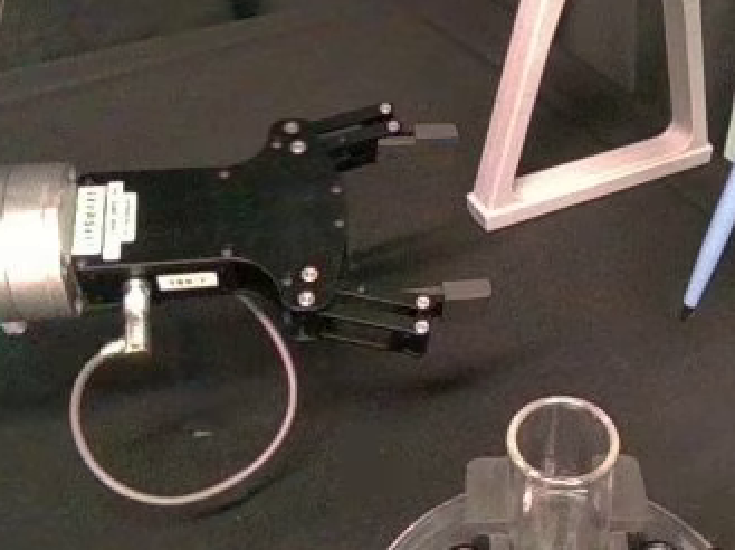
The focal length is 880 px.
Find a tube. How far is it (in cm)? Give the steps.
Location: (559, 544)
Opposite edges: (510, 529), (608, 529)
Apparent size = 608 - 510 = 98 px
True size ≈ 1.7 cm
Distance from the camera = focal length × true size / apparent size = 880 × 1.7 / 98 = 15.3 cm
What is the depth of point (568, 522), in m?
0.151
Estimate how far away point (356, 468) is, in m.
0.375
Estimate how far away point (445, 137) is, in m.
0.372
